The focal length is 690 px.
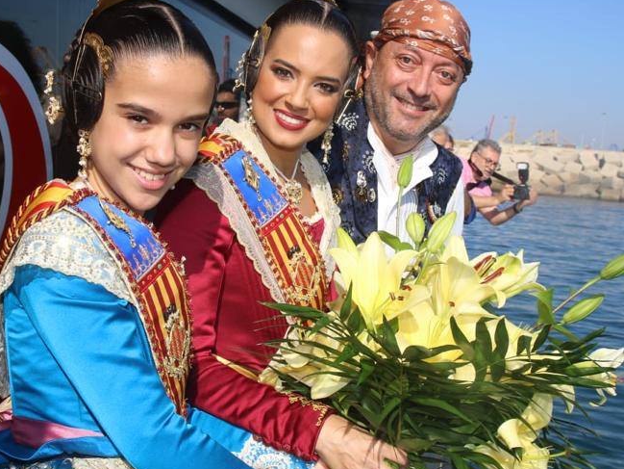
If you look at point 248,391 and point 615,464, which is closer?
point 248,391

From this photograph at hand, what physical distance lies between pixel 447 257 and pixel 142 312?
677 millimetres

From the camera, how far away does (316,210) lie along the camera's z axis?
6.63 ft

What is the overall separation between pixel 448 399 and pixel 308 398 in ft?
1.17

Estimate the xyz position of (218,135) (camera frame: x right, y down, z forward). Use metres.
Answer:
(-0.24, -0.26, 1.79)

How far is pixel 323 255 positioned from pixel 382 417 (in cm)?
68

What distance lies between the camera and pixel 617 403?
635 cm

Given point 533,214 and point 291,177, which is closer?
point 291,177

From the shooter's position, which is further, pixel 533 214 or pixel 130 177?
pixel 533 214

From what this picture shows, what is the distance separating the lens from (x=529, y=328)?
62.0 inches

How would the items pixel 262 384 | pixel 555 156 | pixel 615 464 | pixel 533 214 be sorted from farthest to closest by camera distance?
pixel 555 156 → pixel 533 214 → pixel 615 464 → pixel 262 384

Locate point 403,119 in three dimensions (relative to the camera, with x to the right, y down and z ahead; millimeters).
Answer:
(331, -415, 2465)

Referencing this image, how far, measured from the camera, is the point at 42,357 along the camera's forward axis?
1305mm

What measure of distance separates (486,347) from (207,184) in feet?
2.45

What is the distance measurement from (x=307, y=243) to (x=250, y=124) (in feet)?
1.17

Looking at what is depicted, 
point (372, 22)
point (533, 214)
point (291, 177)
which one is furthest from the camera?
point (533, 214)

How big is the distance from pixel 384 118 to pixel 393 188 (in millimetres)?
260

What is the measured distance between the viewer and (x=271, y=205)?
1.77 meters

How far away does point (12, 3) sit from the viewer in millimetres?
2331

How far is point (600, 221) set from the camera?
72.2 feet

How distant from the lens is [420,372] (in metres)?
1.39

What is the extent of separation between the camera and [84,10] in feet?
9.43

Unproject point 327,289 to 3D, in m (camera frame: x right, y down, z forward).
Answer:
(0.04, 0.15, 1.90)
